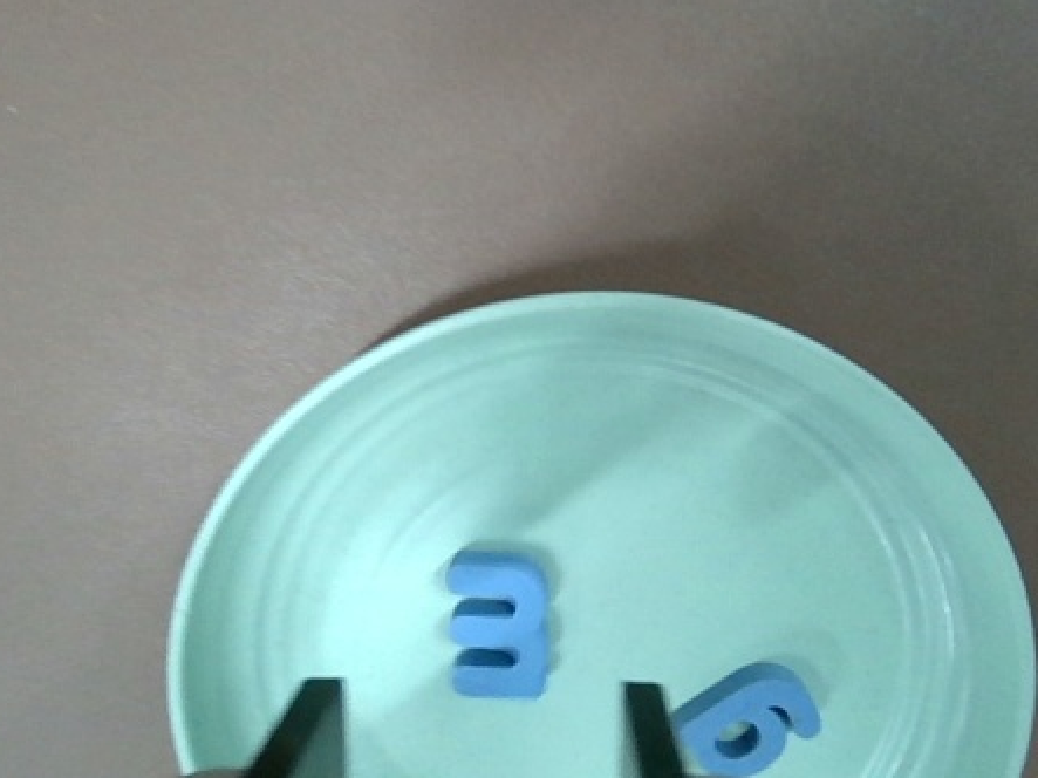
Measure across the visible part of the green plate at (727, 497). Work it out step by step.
Real span: about 19.2 cm
Edge pixels: (174, 726), (993, 516)
Span in pixels = sqrt((993 - 174)^2 + (726 - 516)^2) = 845 px
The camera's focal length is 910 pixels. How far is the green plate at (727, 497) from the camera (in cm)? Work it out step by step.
Depth = focal length * real span / span in pixels = 910 * 19.2 / 845 = 20.7 cm
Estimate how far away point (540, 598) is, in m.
0.220
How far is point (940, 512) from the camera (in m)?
0.201
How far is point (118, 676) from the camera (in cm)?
24.2
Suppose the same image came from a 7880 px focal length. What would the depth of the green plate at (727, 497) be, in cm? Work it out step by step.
Depth = focal length * real span / span in pixels = 7880 * 19.2 / 845 = 179.0 cm
